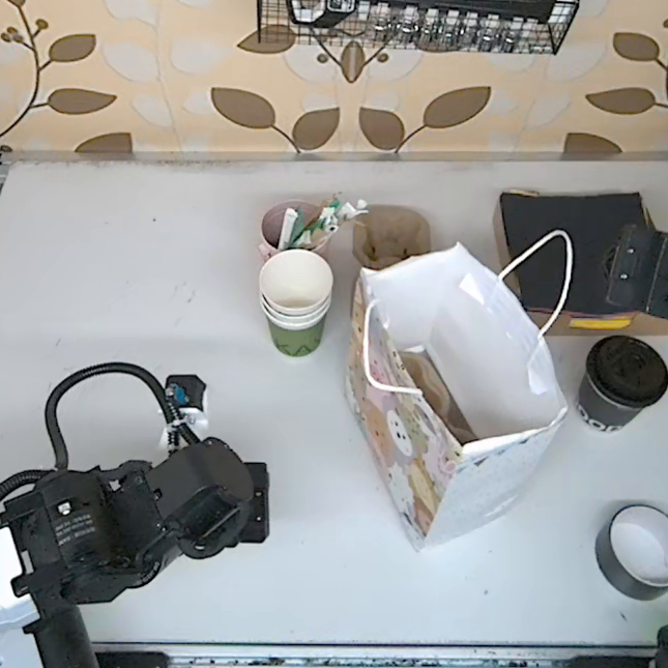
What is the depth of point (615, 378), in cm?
84.6
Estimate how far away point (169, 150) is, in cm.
125.4
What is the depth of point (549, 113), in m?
1.206
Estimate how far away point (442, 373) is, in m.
0.922
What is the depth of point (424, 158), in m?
1.268
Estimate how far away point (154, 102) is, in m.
1.177
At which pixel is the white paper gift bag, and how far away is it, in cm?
(456, 403), 90.0 cm
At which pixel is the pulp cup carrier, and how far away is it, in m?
(428, 380), 0.918 m
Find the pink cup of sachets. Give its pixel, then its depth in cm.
(285, 224), 90.0 cm
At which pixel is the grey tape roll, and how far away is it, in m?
(625, 585), 0.823 m
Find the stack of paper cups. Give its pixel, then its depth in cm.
(294, 290), 96.7 cm
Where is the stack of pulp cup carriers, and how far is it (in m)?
(385, 234), 1.103 m
